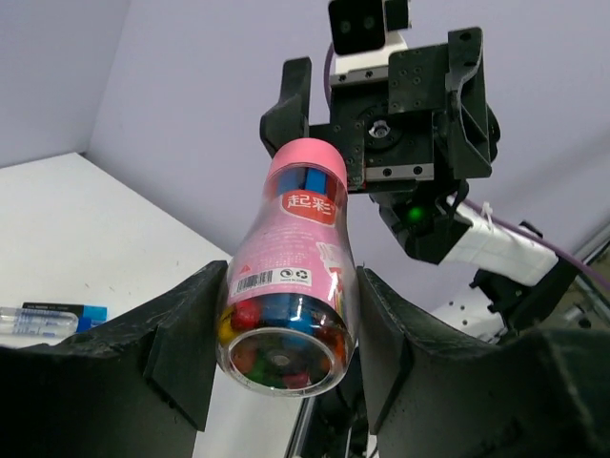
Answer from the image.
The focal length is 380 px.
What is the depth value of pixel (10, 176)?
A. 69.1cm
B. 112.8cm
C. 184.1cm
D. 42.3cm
A.
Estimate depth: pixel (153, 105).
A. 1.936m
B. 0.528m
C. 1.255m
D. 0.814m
D.
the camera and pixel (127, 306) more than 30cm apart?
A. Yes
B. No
A.
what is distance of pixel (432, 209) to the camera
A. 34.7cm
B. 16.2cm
A.
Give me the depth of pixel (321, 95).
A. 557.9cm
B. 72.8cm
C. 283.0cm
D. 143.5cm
B.
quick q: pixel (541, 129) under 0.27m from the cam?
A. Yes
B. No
B.
